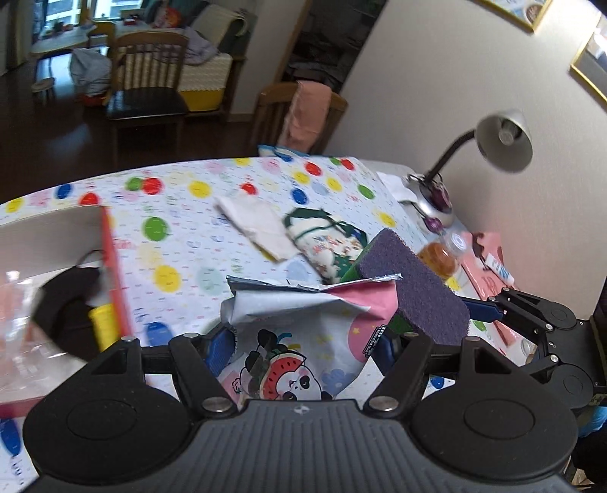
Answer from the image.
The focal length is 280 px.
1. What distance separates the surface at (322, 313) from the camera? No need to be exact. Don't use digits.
Eleven centimetres.
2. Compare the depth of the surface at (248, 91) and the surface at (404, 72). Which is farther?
The surface at (248, 91).
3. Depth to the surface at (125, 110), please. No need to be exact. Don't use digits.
One hundred eight centimetres.
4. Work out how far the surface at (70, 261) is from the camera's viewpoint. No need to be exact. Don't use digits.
Thirty-one centimetres.
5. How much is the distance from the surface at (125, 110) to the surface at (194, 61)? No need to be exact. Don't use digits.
Fifty-eight centimetres.
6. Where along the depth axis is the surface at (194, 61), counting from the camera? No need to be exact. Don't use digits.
One hundred thirty-five centimetres.
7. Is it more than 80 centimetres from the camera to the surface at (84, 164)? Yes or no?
Yes.
